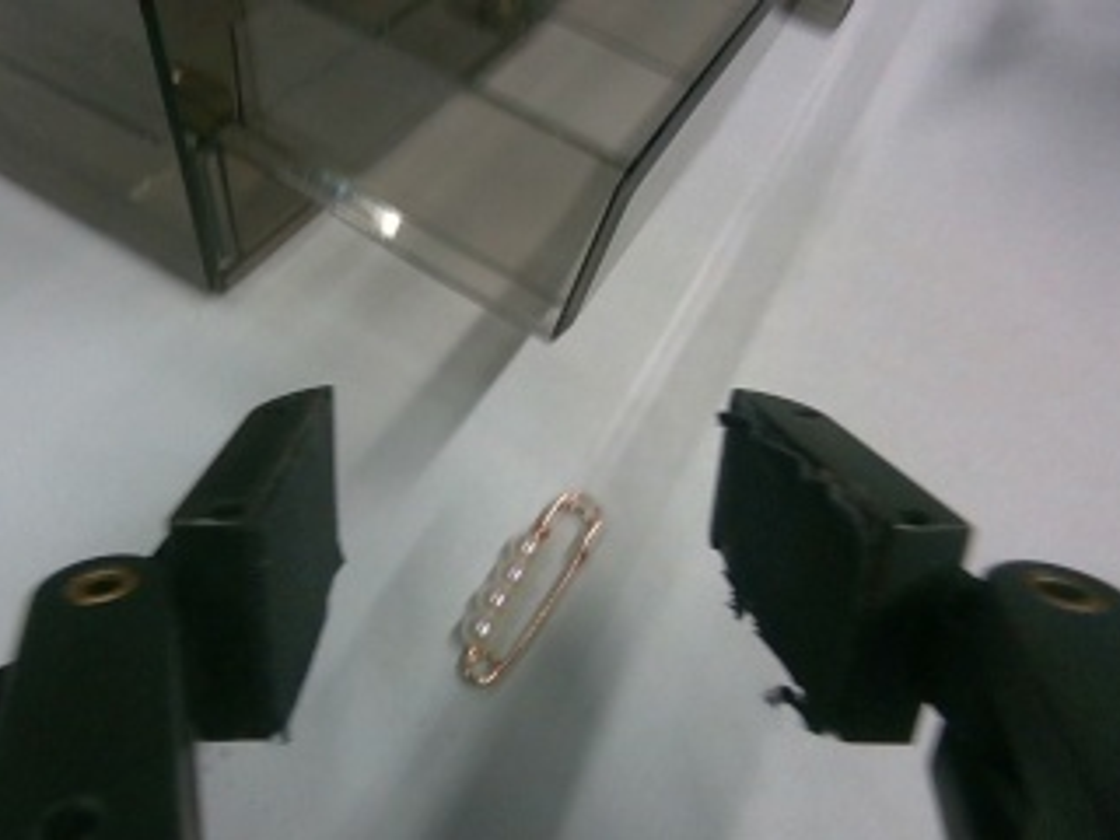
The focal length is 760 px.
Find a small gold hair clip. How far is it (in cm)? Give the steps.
Location: (498, 642)
Endpoints: (494, 566), (555, 607)
Size in pixels = √((555 - 494)² + (607 - 566)²) = 73 px
Physical size ≈ 1.2 cm
Distance from the camera = focal length · physical size / size in pixels = 760 · 1.2 / 73 = 12.5 cm
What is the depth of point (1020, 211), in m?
0.198
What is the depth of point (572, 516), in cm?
13.4
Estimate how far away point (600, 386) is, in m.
0.151
